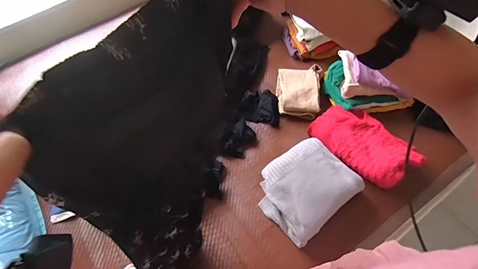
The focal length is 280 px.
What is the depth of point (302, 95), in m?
1.006
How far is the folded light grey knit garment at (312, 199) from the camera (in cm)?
83.9
